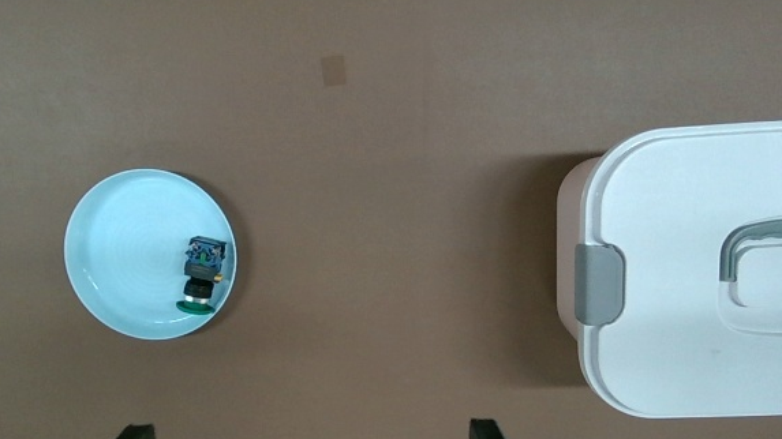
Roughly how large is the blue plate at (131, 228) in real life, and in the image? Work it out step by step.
True size ≈ 18.2 cm
Opposite edges: (64, 254), (235, 254)
Apparent size = 235 − 64 = 171 px
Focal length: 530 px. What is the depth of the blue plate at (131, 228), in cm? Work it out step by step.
Depth = focal length × true size / apparent size = 530 × 18.2 / 171 = 56.4 cm
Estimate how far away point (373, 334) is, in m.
0.584
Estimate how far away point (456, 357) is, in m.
0.585
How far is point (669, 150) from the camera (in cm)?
40.2
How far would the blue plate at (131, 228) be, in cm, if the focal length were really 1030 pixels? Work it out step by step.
Depth = focal length × true size / apparent size = 1030 × 18.2 / 171 = 109.6 cm
